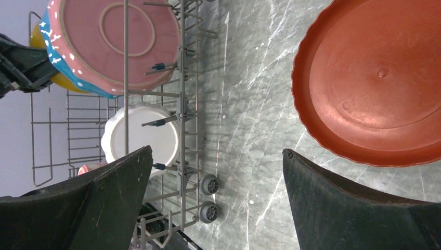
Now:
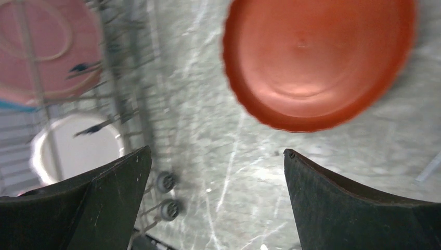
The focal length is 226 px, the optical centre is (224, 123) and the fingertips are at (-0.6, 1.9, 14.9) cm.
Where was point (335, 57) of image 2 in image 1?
[423, 92]
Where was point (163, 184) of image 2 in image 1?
[208, 187]
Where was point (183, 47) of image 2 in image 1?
[252, 60]
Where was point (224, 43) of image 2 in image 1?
[296, 62]
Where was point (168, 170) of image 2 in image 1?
[214, 173]
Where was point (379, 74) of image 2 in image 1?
out of view
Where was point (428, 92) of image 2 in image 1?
out of view
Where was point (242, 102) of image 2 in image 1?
[303, 122]
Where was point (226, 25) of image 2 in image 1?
[301, 46]
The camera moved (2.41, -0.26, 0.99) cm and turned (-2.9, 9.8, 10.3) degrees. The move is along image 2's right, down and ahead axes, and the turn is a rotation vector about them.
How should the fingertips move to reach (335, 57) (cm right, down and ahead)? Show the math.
Same point in image 1: (423, 92)
Lens distortion: small
Without the rotation = (423, 92) rotated by (2.9, -9.8, -10.3) degrees = (356, 56)
Disparity in x = 356 - 335 = 21 px
Pixels from centre = 356 - 224 = 132 px
Depth = (focal length * move right - pixels from centre * move ahead) / disparity = (226 * 2.41 - 132 * 0.99) / 21 = (544.66 - 130.68) / 21 = 413.98 / 21 = 19.7 cm
Right of the camera: about 9.8 cm
Down from the camera: about -5.9 cm
Offset = (right, down, depth) - fingertips = (9.8, -5.9, 19.7) - (-0.6, 1.9, 14.9) = (10.4, -7.8, 4.8) cm
Between the fingers? no
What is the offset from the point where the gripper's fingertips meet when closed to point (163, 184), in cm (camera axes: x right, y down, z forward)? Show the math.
Same point in image 1: (208, 187)
Lens distortion: small
Without the rotation = (208, 187) rotated by (2.9, -9.8, -10.3) degrees = (180, 181)
Disparity in x = 180 - 163 = 17 px
Pixels from centre = 180 - 224 = -44 px
Depth = (focal length * move right - pixels from centre * move ahead) / disparity = (226 * 2.41 - (-44) * 0.99) / 17 = (544.66 - (-43.56)) / 17 = 588.22 / 17 = 34.6 cm
Right of the camera = (x - centre x) * depth / focal length = (163 - 224) * 34.6 / 226 = -9.3 cm
Down from the camera = (y - centre y) * depth / focal length = (184 - 123) * 34.6 / 226 = 9.3 cm
Offset = (right, down, depth) - fingertips = (-9.3, 9.3, 34.6) - (-0.6, 1.9, 14.9) = (-8.7, 7.4, 19.7) cm
Between the fingers? no
